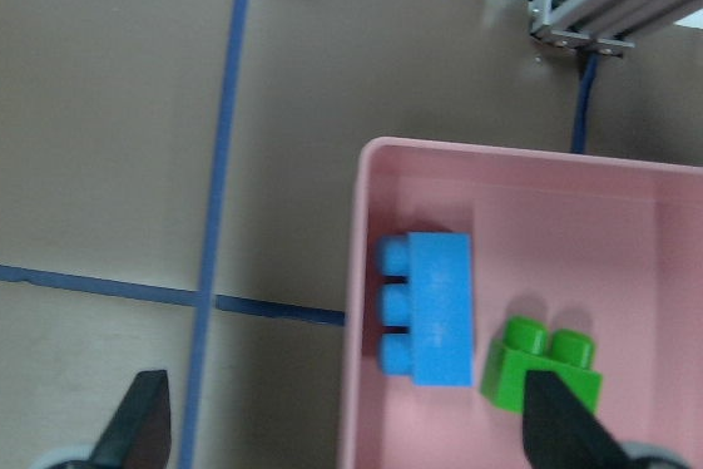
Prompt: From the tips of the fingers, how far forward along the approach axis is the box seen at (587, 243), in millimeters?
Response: ~245 millimeters.

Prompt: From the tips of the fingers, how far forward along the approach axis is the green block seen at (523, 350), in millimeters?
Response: ~200 millimeters.

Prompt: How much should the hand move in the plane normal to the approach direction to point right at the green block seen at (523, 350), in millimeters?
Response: Right: 124 millimeters, down: 79 millimeters.

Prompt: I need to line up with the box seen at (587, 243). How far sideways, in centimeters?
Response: Right: 18.2 centimeters.

